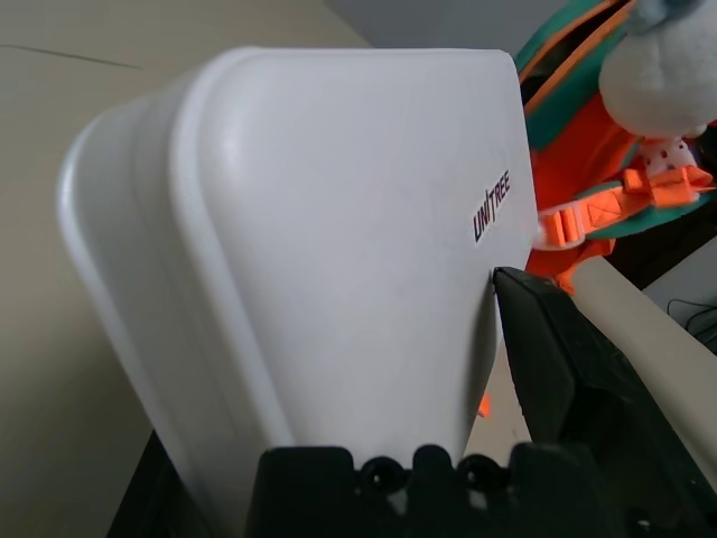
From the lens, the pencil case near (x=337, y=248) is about 6.9 cm away.
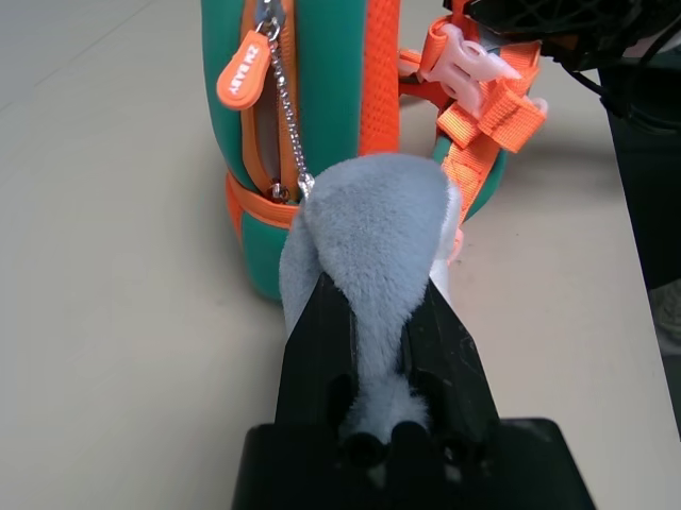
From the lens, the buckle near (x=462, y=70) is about 20.3 cm away.
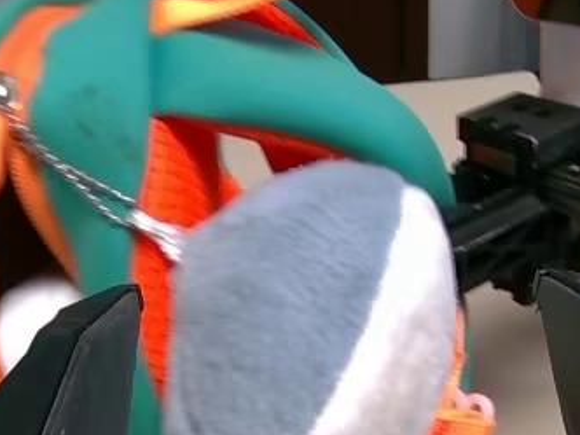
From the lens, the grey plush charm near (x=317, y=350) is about 12.1 cm away.
